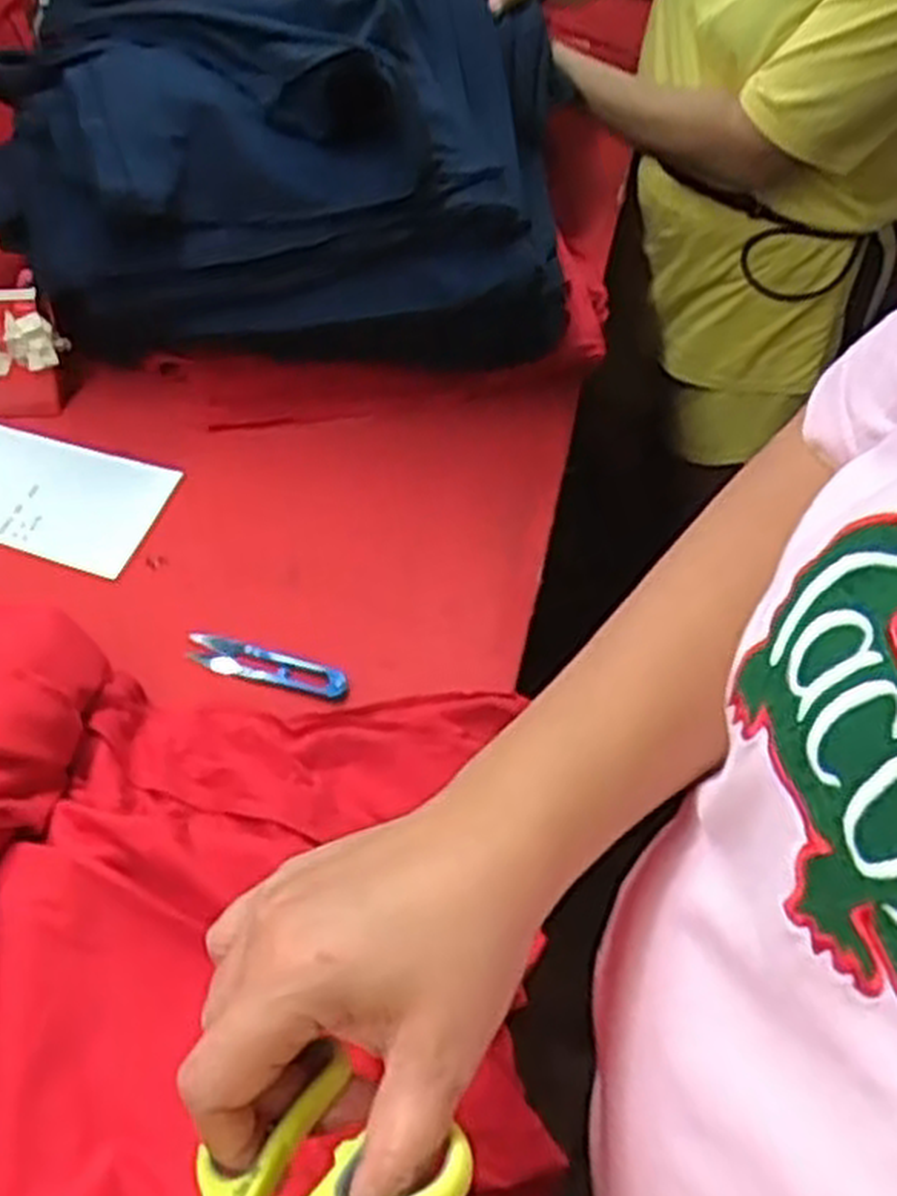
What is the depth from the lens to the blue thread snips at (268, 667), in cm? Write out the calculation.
Edge pixels: (190, 648), (349, 688)
Real size across the line of sight ≈ 10.4 cm
Size in the image = sqrt((349 - 190)^2 + (688 - 648)^2) = 164 px
Focal length ≈ 1070 px
Distance = focal length * real size / size in the image = 1070 * 10.4 / 164 = 67.9 cm
